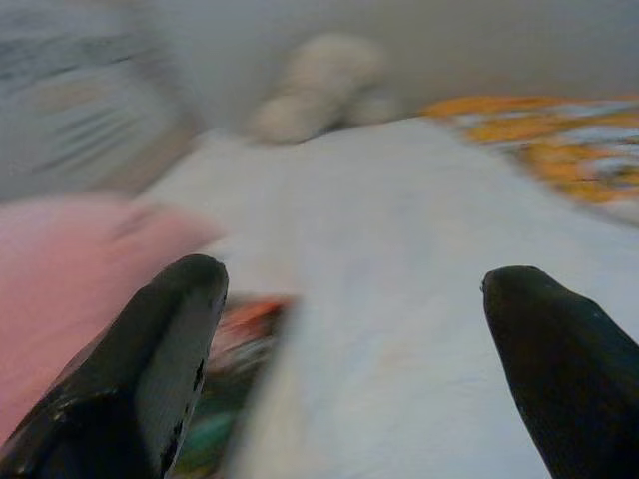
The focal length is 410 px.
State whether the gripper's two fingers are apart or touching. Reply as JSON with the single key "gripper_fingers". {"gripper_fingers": "apart"}
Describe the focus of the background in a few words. Very blurry and out of focus
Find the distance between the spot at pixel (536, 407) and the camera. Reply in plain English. The depth of the spot at pixel (536, 407) is 7.9 cm.
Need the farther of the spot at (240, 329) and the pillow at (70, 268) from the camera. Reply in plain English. Between the spot at (240, 329) and the pillow at (70, 268), the object deeper in the scene is the spot at (240, 329).
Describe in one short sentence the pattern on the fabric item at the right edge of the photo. It has a patchy pattern of orange-yellow with whitish-grey areas.
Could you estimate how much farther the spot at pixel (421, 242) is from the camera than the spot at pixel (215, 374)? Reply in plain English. Along the optical axis, the spot at pixel (421, 242) is offset behind the spot at pixel (215, 374) by 20.8 cm.
